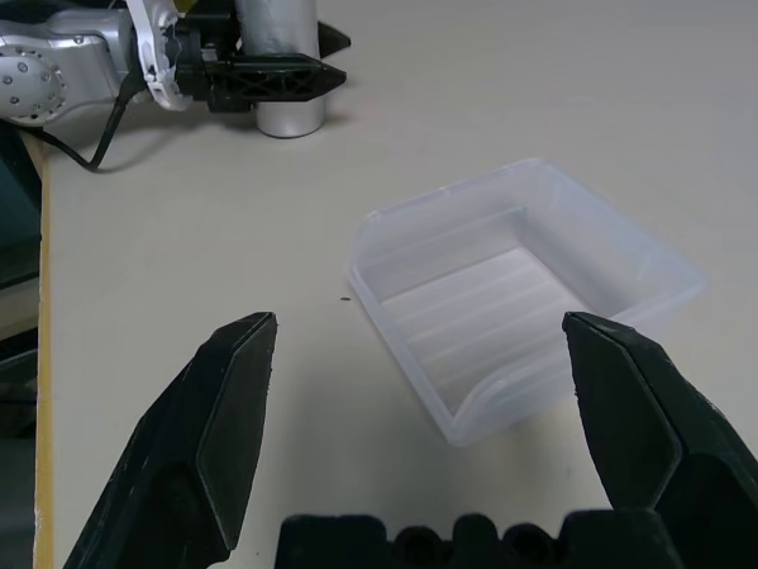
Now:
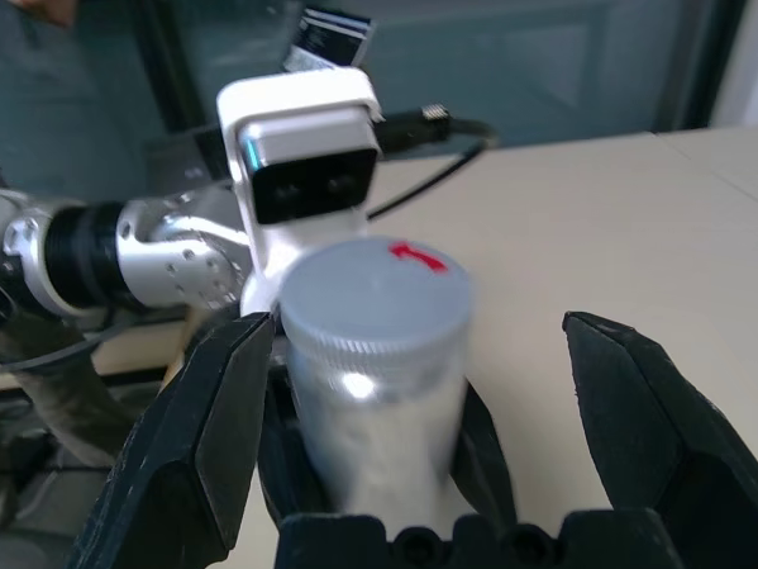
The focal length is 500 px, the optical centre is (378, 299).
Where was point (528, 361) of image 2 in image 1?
[420, 114]
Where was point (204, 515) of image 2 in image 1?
on the gripper
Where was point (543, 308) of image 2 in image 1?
[419, 80]
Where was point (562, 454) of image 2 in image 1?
[472, 159]
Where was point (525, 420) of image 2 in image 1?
[432, 148]
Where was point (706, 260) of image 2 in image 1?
[546, 27]
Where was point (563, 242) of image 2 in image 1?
[420, 37]
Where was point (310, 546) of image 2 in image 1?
on the gripper
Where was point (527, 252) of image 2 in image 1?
[389, 49]
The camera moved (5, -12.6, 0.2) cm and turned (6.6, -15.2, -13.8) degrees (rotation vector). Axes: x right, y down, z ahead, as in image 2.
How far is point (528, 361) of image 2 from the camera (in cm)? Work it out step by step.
Same point in image 1: (420, 114)
Lens distortion: small
With the camera's turn undone = (420, 114) rotated by (-6.6, 15.2, 13.8) degrees = (594, 198)
Parallax in y = 198 − 361 = -163 px
Pixels from centre = 198 − 299 = -101 px
Depth = (focal length × move down − pixels from centre × move ahead) / parallax = (500 × (-12.6) − (-101) × 0.2) / (-163) = (-6300 − (-20.2)) / (-163) = -6279.8 / (-163) = 38.5 cm
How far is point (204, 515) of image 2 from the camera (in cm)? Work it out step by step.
Same point in image 1: it moves with the camera, so can't triangulate
Depth ≈ 7.8 cm
